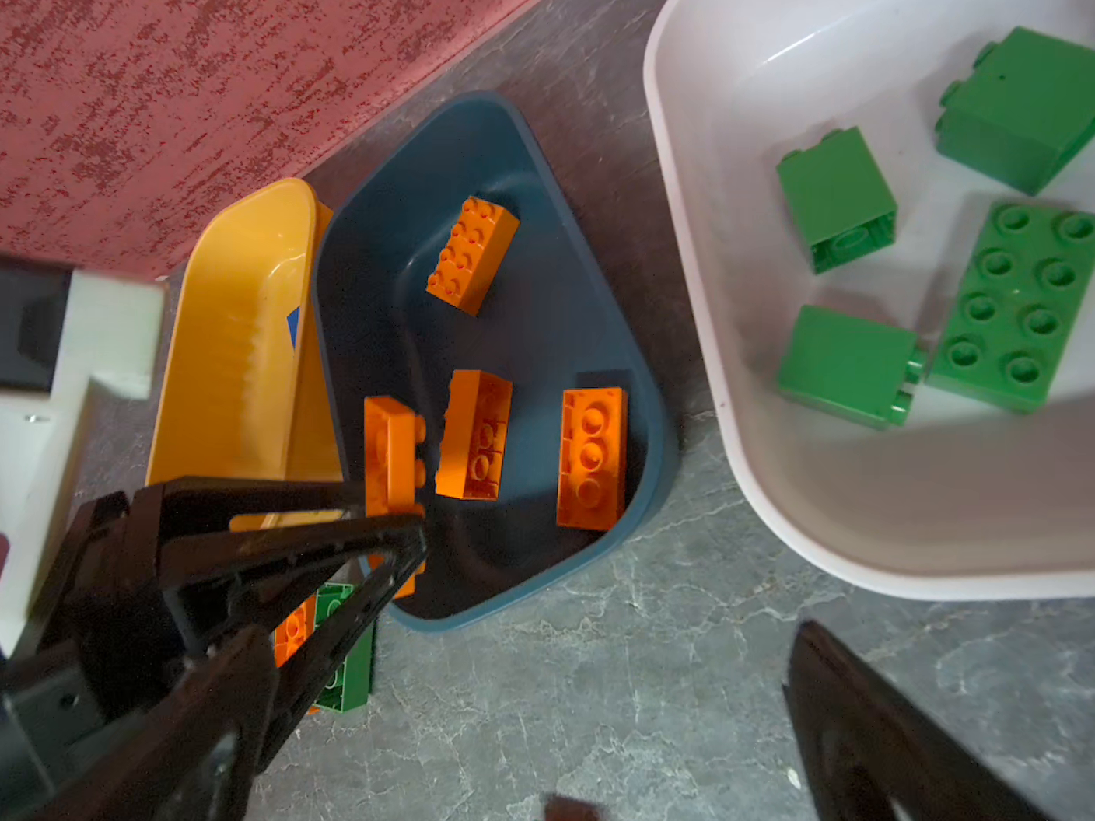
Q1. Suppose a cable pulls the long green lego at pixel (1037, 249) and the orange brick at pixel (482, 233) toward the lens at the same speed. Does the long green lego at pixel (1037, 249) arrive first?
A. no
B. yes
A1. B

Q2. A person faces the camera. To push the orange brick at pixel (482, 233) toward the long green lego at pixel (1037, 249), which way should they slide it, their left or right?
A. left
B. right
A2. A

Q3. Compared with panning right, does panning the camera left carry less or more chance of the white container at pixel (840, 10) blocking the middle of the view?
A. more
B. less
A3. B

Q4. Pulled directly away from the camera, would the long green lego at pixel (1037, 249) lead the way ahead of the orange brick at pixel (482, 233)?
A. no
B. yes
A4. A

